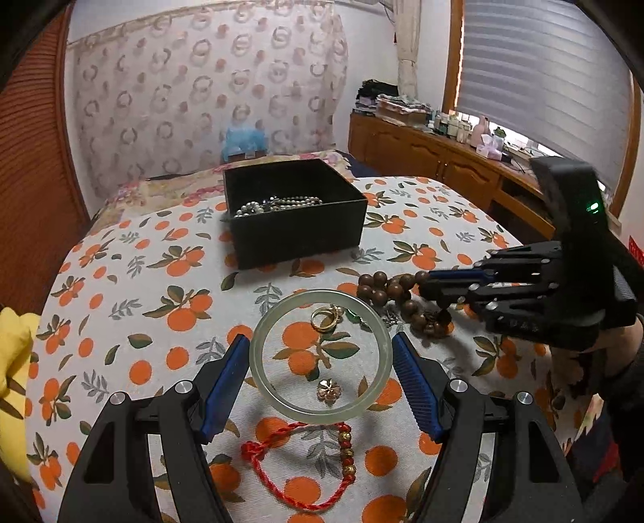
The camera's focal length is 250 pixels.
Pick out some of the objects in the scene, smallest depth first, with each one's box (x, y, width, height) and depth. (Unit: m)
1. red braided bracelet: [241, 422, 115, 90]; 0.109 m
2. gold ring: [310, 306, 29, 28]; 0.197 m
3. black box: [223, 159, 144, 111]; 0.229 m
4. pearl necklace: [234, 196, 89, 22]; 0.278 m
5. wooden cabinet: [442, 154, 57, 56]; 1.115 m
6. pink bottle: [469, 115, 20, 33]; 1.116 m
7. wooden cabinet: [349, 115, 97, 64]; 1.687 m

